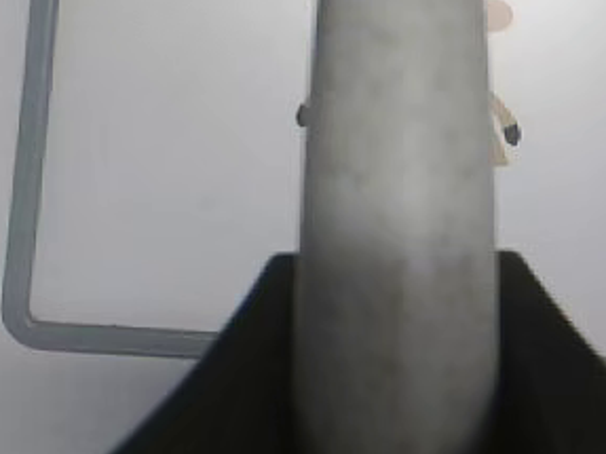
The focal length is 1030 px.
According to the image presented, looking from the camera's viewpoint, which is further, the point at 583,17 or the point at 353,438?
the point at 583,17

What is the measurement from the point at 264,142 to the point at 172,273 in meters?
0.047

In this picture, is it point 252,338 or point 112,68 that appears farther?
point 112,68

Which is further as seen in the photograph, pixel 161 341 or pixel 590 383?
pixel 161 341

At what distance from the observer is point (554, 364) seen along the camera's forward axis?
0.306 ft

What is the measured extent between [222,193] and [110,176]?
1.30 inches

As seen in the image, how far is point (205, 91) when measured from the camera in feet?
1.019

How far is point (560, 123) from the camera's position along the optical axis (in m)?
0.307

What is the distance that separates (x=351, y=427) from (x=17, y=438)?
25.3cm

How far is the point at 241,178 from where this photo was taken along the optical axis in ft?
1.024

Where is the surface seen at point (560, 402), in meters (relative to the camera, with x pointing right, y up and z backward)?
(0.021, -0.014, -0.086)

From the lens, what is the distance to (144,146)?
313 millimetres

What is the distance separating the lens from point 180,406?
0.092 m

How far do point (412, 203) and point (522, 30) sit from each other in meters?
0.229

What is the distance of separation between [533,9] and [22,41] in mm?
153

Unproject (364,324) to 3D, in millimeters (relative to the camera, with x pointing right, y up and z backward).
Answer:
(5, -8, -91)

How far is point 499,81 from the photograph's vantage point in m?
0.307

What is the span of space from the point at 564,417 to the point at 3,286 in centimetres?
26.0

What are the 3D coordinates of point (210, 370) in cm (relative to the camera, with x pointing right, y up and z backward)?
(-0.8, -1.3, -9.8)

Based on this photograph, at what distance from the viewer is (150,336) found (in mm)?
318

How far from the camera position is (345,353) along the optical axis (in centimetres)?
9.2
